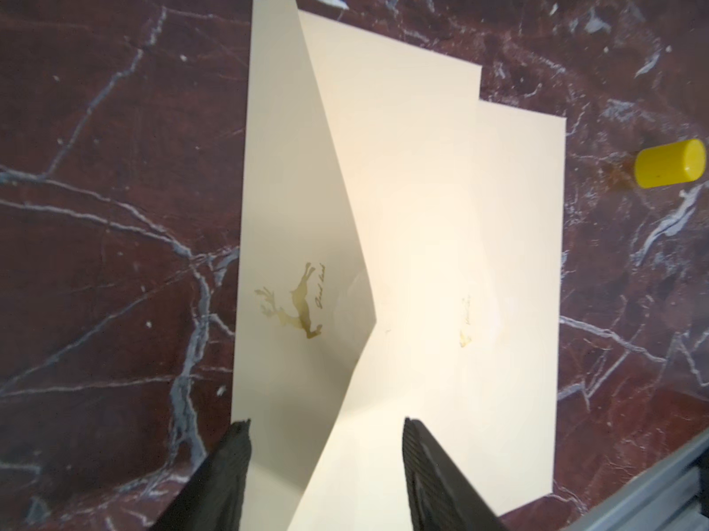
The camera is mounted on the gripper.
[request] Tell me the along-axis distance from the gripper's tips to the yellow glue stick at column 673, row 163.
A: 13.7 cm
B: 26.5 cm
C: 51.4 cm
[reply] A
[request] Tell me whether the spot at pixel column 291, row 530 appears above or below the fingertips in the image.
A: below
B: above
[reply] A
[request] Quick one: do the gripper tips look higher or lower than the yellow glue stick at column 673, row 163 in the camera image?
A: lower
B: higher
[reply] A
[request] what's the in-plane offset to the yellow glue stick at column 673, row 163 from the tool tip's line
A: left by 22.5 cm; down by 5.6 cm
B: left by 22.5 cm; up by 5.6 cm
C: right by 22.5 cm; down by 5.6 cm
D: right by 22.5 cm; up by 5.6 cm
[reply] D
